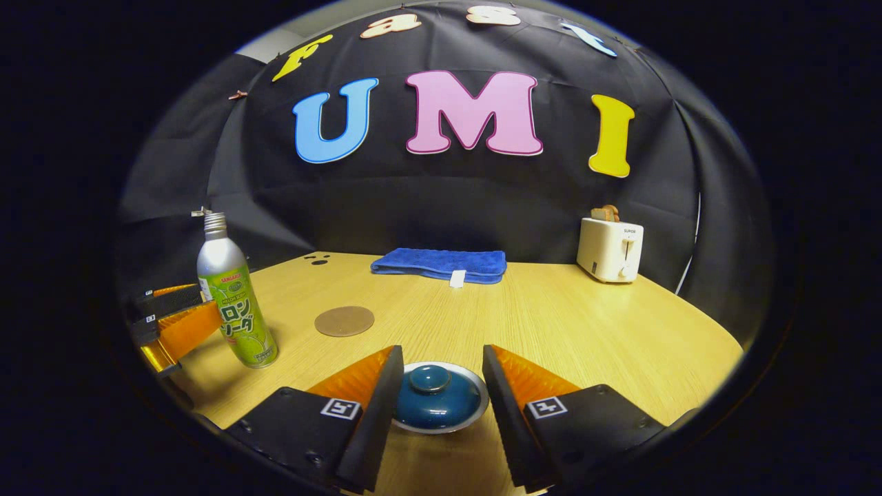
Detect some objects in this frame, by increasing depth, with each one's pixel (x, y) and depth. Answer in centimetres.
1. blue lidded bowl: [435, 397]; 9.7 cm
2. round brown coaster: [350, 320]; 31.7 cm
3. white toaster: [610, 251]; 42.3 cm
4. pink letter: [506, 96]; 43.4 cm
5. blue letter: [311, 147]; 52.4 cm
6. blue towel: [484, 267]; 57.1 cm

